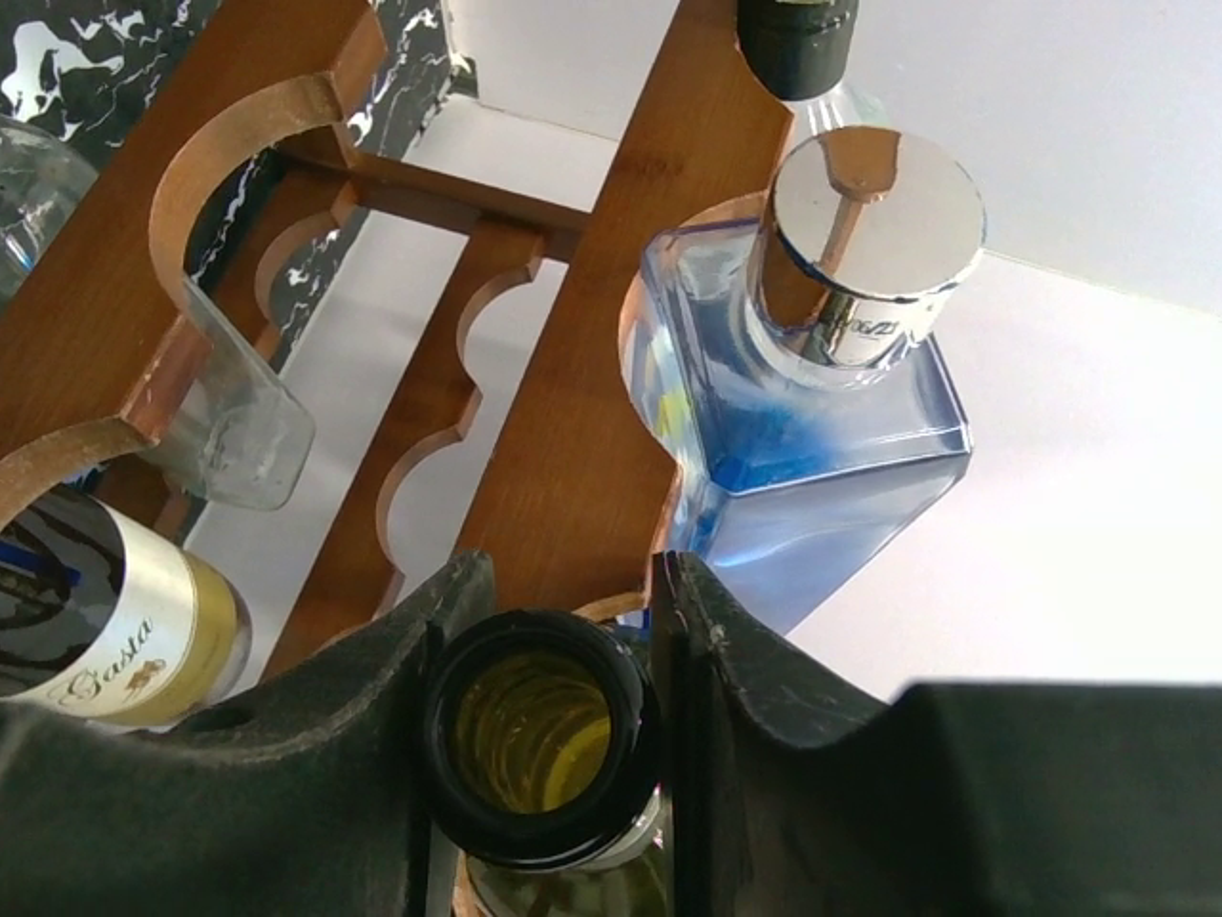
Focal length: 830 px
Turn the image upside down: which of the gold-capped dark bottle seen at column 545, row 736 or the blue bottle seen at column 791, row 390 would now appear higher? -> The gold-capped dark bottle
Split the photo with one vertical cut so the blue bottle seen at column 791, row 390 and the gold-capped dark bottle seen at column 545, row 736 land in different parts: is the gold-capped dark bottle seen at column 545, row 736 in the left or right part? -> Left
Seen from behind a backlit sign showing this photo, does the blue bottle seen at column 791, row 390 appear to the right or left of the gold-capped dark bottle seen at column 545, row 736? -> Left
